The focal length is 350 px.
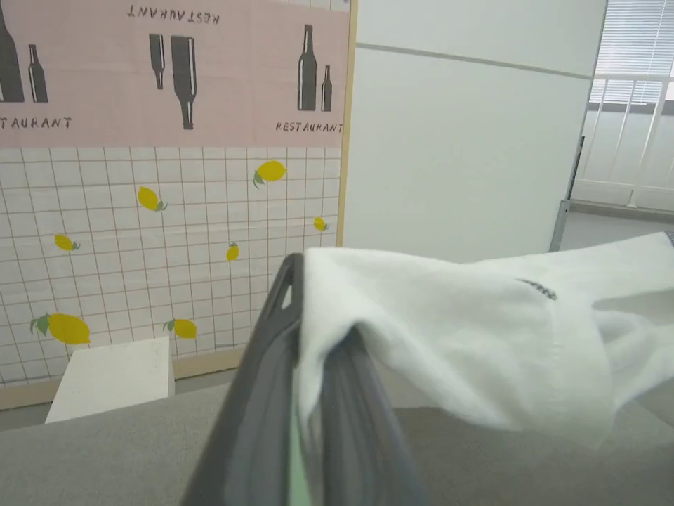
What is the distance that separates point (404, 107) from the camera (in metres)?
1.10

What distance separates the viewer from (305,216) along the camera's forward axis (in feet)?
2.90

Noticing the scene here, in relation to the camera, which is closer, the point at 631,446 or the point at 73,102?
the point at 631,446

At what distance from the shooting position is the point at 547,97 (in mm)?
1367

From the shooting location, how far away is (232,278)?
855 millimetres

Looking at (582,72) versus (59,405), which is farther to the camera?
(582,72)

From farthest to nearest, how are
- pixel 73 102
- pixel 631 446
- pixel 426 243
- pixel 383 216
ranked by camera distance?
pixel 426 243 > pixel 383 216 > pixel 73 102 > pixel 631 446

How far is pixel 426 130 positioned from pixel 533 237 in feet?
2.60

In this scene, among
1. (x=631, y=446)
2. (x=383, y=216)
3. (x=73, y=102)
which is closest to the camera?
(x=631, y=446)

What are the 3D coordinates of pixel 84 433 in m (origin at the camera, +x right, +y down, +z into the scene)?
(-0.265, 0.192, 0.328)

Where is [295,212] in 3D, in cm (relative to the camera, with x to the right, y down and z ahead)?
(-10.9, -10.5, 86.8)

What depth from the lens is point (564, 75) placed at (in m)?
1.37

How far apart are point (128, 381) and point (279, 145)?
62.4 cm

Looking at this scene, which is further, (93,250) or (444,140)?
(444,140)

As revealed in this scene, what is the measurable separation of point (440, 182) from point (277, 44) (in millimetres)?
769

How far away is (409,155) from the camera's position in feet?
3.85

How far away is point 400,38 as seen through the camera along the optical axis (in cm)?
101.8

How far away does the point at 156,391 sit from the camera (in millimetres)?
665

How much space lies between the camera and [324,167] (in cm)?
86.1

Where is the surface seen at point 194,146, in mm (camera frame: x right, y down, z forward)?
(-313, -234, 708)

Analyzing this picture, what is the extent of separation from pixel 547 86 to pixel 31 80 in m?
1.61

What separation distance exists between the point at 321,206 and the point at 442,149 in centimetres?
57.4

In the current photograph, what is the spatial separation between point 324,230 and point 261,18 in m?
0.51
